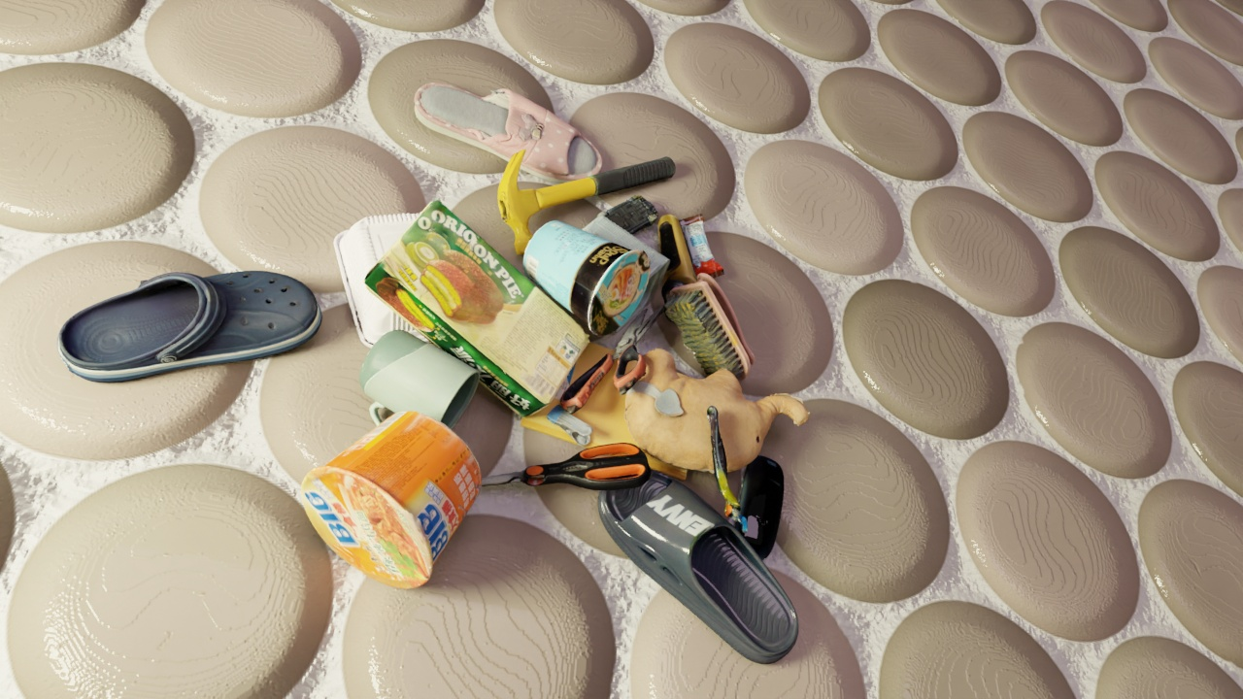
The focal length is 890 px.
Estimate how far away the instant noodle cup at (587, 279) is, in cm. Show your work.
Endpoints: (545, 223), (635, 312)
Actual size: about 14.7 cm
Size in the image = sqrt((635 - 545)^2 + (312 - 223)^2) = 127 px
Distance from the camera = focal length * actual size / size in the image = 890 * 14.7 / 127 = 103.0 cm
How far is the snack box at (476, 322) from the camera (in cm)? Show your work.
Endpoints: (398, 239), (567, 385)
Actual size: about 24.9 cm
Size in the image = sqrt((567 - 398)^2 + (385 - 239)^2) = 223 px
Distance from the camera = focal length * actual size / size in the image = 890 * 24.9 / 223 = 99.4 cm
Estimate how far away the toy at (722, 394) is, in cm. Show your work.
Endpoints: (644, 356), (808, 418)
Actual size: about 20.7 cm
Size in the image = sqrt((808 - 644)^2 + (418 - 356)^2) = 175 px
Distance from the camera = focal length * actual size / size in the image = 890 * 20.7 / 175 = 105.3 cm
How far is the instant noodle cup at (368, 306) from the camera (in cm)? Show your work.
Endpoints: (363, 218), (371, 346)
Actual size: about 15.2 cm
Size in the image = sqrt((371 - 363)^2 + (346 - 218)^2) = 128 px
Distance from the camera = focal length * actual size / size in the image = 890 * 15.2 / 128 = 105.7 cm
